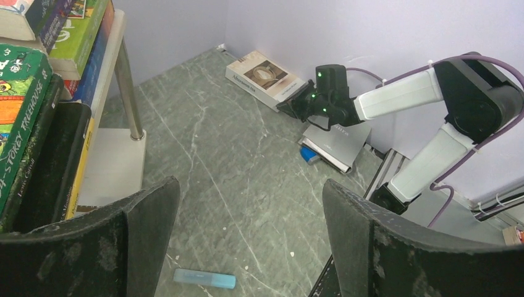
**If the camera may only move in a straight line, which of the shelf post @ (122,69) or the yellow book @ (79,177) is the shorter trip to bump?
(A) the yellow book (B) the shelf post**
(A)

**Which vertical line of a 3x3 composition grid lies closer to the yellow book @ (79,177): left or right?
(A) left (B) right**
(A)

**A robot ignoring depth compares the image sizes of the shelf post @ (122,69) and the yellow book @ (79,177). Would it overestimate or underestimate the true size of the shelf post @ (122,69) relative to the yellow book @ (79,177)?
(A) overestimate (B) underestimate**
(B)

